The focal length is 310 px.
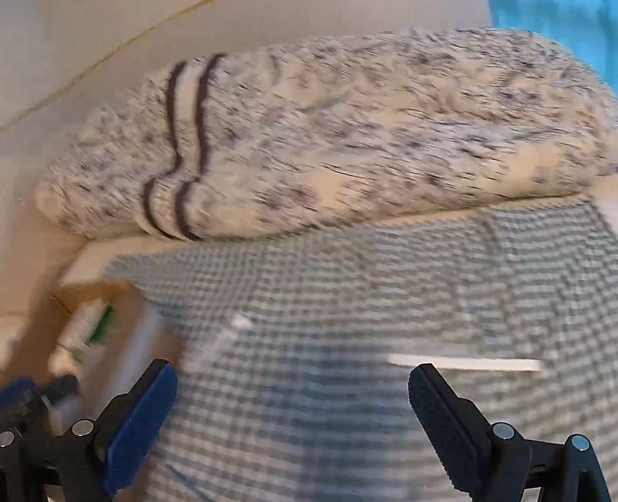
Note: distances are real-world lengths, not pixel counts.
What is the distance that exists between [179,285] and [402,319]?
0.387 metres

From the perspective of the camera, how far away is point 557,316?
0.290 meters

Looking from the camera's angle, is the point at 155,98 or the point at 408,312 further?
the point at 155,98

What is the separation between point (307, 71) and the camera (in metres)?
0.696

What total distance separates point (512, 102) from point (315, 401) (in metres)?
0.643

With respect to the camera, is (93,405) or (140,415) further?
(93,405)

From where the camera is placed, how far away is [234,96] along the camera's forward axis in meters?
0.724

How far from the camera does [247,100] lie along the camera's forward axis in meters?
0.722

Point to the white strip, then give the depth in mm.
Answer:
(464,364), 297 mm

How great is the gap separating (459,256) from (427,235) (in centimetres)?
6.7

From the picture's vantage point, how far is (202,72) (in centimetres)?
74.7

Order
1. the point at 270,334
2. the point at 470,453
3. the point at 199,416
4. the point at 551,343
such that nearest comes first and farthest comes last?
the point at 470,453, the point at 551,343, the point at 199,416, the point at 270,334

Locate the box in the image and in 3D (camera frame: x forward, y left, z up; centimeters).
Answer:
[92,322], at (33.1, 28.4, -8.9)

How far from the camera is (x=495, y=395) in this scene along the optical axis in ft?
0.849

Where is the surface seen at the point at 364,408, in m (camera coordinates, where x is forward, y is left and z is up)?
(0.295, -0.060, -0.164)

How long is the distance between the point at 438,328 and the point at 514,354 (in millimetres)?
101

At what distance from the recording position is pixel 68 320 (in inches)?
15.71

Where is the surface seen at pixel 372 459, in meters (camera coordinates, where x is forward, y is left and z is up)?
(0.248, -0.064, -0.200)

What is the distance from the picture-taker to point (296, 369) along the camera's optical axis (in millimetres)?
353
